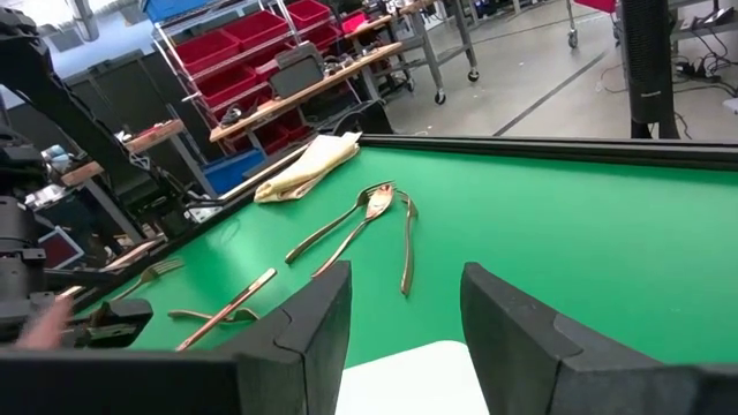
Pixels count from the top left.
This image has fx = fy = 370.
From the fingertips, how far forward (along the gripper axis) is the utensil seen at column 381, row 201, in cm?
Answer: 35.8 centimetres
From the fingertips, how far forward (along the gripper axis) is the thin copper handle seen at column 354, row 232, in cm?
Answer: 31.9 centimetres
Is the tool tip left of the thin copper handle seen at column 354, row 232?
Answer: Nope
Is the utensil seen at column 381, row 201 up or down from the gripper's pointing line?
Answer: Down
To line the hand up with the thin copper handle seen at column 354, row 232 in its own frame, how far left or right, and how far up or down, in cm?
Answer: Left 3.1 centimetres, down 12.9 centimetres
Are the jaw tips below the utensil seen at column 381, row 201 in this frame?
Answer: Yep
